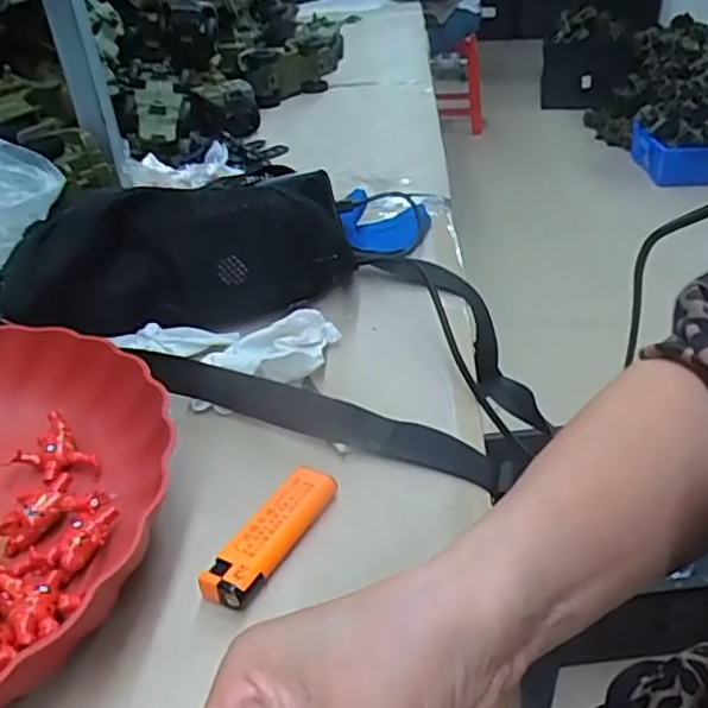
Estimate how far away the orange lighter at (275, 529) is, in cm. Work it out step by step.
Edge pixels: (323, 473), (211, 602)
Actual span ≈ 8.0 cm
Apparent span = sqrt((323 - 211)^2 + (602 - 473)^2) = 171 px
Focal length ≈ 680 px
Depth = focal length * actual span / apparent span = 680 * 8.0 / 171 = 31.8 cm
